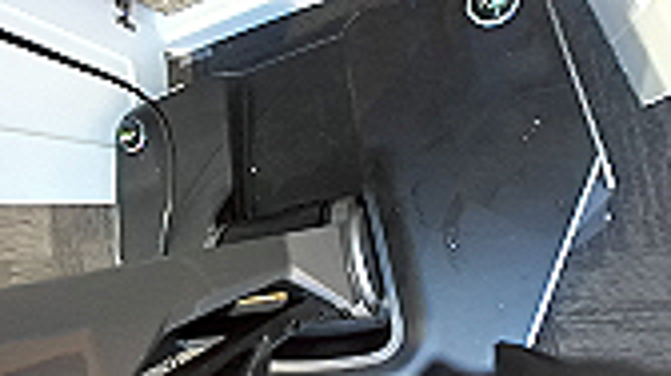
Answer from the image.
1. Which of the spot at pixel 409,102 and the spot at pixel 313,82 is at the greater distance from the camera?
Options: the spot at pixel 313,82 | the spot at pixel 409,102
the spot at pixel 313,82
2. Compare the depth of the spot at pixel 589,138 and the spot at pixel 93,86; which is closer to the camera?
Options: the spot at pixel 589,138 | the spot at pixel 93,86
the spot at pixel 589,138
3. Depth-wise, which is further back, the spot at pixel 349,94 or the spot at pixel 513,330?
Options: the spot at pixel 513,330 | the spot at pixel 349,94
the spot at pixel 349,94
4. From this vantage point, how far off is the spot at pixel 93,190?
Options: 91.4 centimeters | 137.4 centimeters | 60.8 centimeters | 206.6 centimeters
60.8 centimeters
